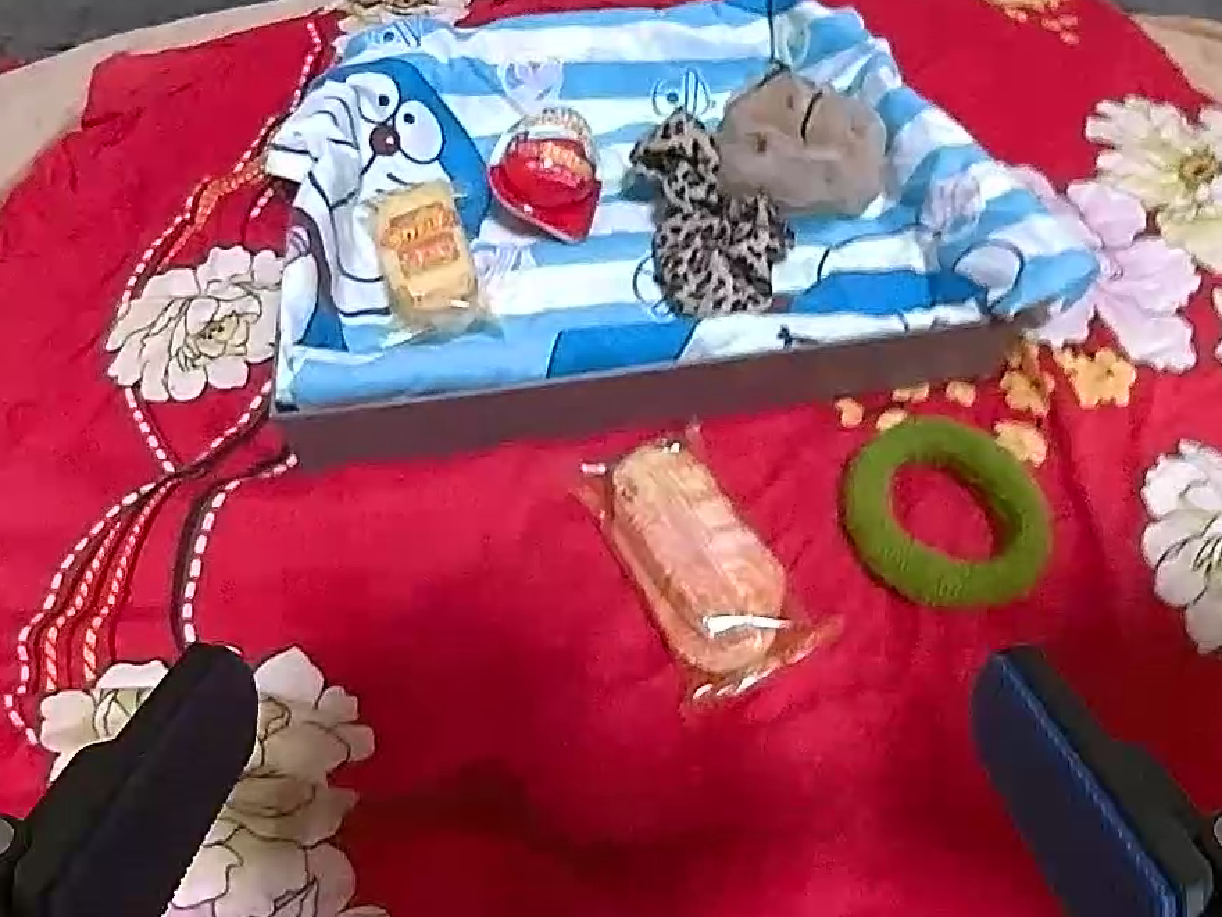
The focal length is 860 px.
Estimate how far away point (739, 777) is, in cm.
24.6
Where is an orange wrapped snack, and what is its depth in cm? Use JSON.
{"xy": [701, 564], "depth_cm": 27.2}
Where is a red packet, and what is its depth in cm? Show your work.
Position in the image: (549, 175)
Edges: (502, 144), (600, 191)
Span in the image = sqrt((600 - 502)^2 + (191 - 144)^2) = 109 px
True span ≈ 5.1 cm
Depth = focal length * true span / span in the image = 860 * 5.1 / 109 = 40.2 cm
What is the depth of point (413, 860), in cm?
23.1
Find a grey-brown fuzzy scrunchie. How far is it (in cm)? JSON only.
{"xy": [803, 141], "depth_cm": 37.7}
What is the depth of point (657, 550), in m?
0.276
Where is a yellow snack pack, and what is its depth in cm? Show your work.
Position in the image: (431, 259)
Edges: (383, 273), (470, 248)
Span in the image = sqrt((470 - 383)^2 + (273 - 248)^2) = 91 px
True span ≈ 4.0 cm
Depth = focal length * true span / span in the image = 860 * 4.0 / 91 = 37.8 cm
